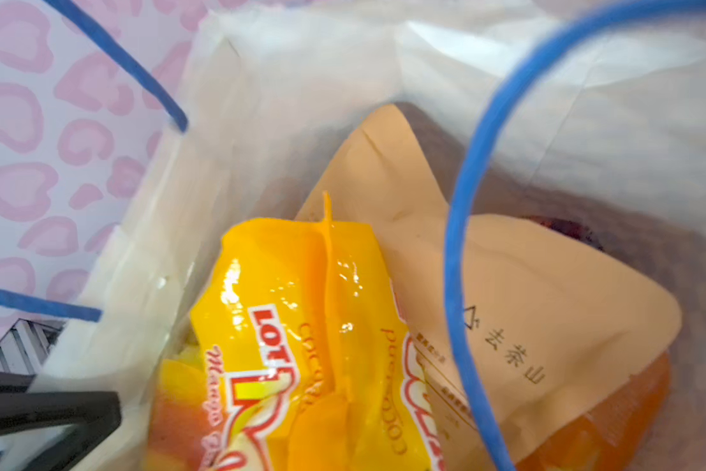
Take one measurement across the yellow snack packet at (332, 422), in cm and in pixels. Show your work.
Actual span ≈ 10.2 cm
Endpoints: (152, 422), (433, 422)
Apparent span = 433 - 152 = 281 px
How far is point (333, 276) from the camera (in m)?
0.154
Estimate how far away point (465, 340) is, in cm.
16.3
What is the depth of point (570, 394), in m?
0.148
